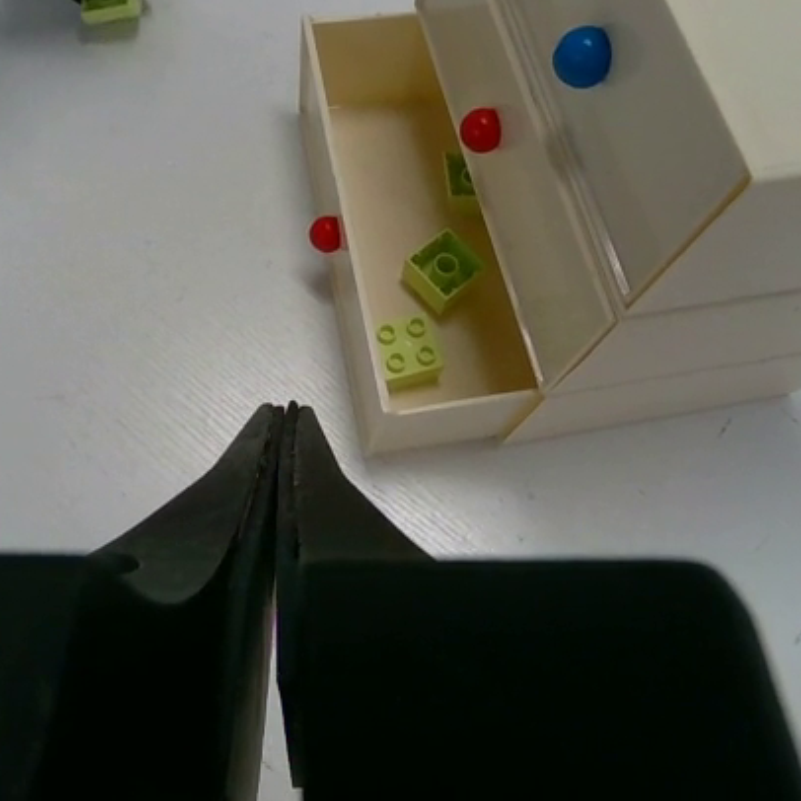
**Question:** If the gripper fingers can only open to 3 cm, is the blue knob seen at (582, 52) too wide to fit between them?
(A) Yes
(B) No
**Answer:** B

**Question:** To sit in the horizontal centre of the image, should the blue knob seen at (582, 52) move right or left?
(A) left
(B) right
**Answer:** A

